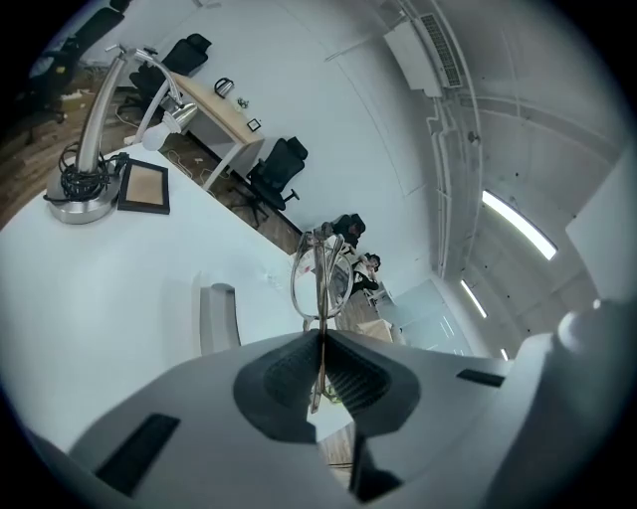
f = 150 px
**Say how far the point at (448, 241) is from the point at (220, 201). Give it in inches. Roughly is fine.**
170 inches.

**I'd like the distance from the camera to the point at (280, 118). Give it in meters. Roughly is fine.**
1.51 meters.

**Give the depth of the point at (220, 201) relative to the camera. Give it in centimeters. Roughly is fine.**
147 centimeters.

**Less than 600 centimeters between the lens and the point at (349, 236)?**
Yes.

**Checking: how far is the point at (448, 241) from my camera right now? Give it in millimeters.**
2816 millimeters.

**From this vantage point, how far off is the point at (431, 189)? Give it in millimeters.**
2537 millimeters.

